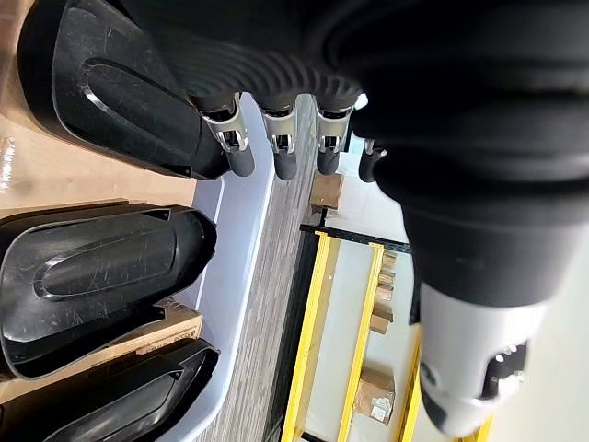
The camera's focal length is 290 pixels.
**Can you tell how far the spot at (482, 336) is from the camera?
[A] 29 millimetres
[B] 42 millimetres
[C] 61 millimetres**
[C] 61 millimetres

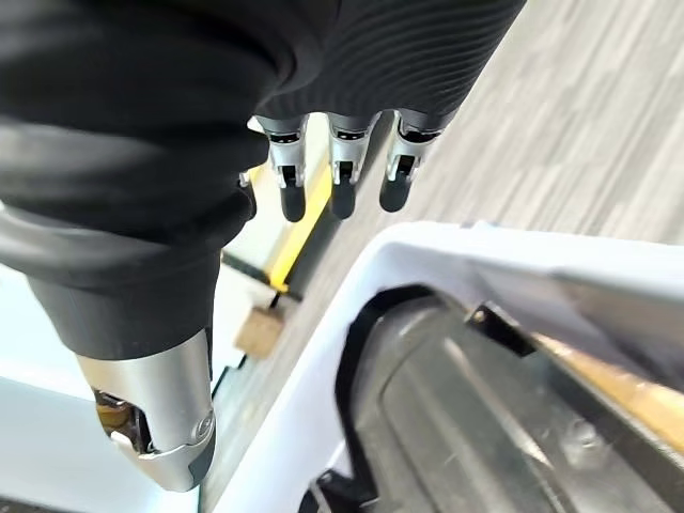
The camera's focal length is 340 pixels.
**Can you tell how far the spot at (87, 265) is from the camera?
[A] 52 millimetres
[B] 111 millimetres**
[A] 52 millimetres

